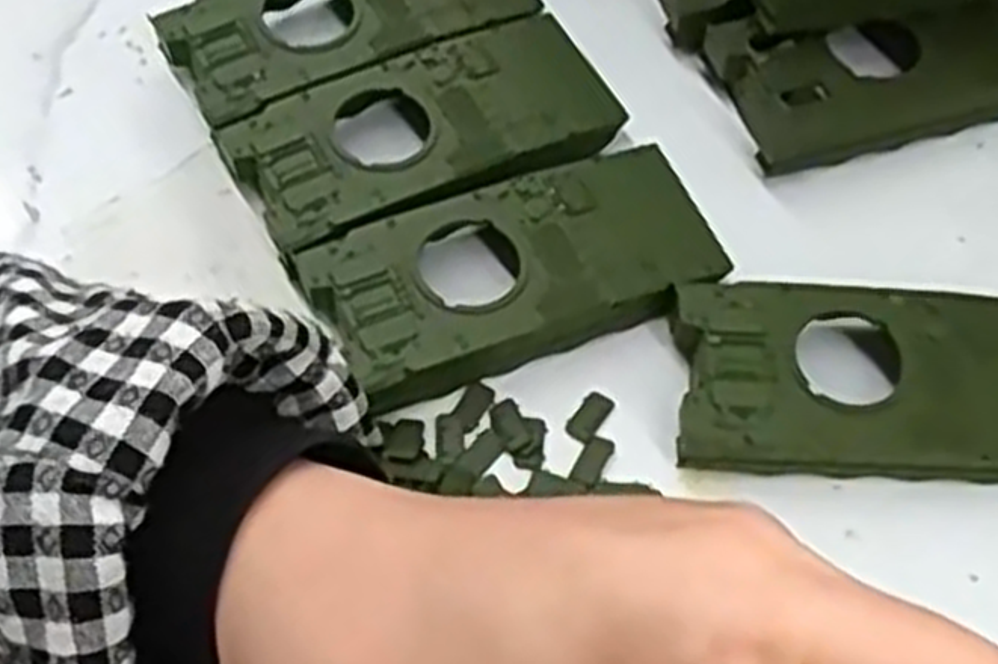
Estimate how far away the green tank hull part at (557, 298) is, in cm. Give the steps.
Opposite edges: (338, 333), (696, 205)
Real size: about 9.8 cm
Size in pixels = sqrt((696 - 338)^2 + (333 - 205)^2) = 380 px
Focal length: about 1190 px
Distance from the camera = focal length * real size / size in pixels = 1190 * 9.8 / 380 = 30.7 cm
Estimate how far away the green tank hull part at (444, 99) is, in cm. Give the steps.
Opposite edges: (243, 188), (596, 73)
Real size: about 10.2 cm
Size in pixels = sqrt((596 - 243)^2 + (188 - 73)^2) = 371 px
Distance from the camera = focal length * real size / size in pixels = 1190 * 10.2 / 371 = 32.7 cm
